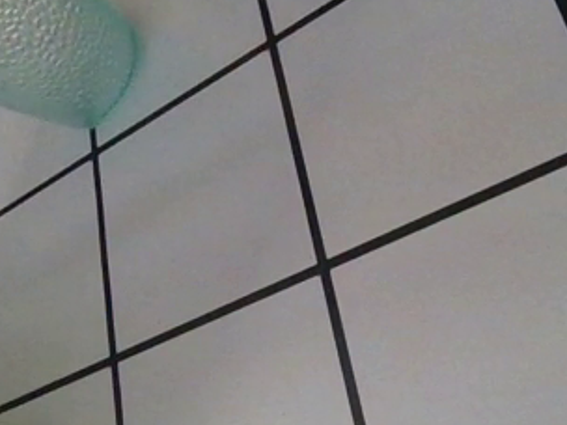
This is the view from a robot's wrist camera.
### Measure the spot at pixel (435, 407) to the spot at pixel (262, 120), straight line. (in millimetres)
My estimate is 131 millimetres.

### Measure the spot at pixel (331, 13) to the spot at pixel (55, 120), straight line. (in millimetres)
My estimate is 135 millimetres.

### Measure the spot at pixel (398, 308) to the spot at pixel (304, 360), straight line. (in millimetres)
My estimate is 37 millimetres.

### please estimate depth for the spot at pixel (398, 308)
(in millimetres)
The camera is 230 millimetres from the spot at pixel (398, 308).

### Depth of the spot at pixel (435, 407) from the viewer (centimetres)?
21.2 centimetres or so.

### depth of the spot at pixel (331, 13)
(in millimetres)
286 millimetres, roughly.

